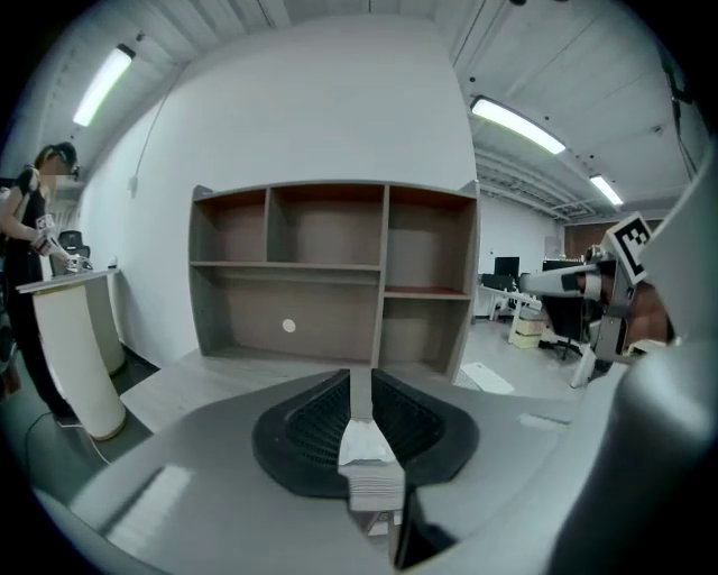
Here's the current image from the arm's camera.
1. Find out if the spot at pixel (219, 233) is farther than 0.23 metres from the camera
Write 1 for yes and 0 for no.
1
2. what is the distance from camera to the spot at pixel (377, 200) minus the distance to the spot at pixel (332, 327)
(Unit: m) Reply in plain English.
Looks like -0.082 metres.
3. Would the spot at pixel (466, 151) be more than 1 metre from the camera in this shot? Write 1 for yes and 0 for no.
0
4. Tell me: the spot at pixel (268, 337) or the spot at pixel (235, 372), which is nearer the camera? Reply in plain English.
That's the spot at pixel (235, 372).
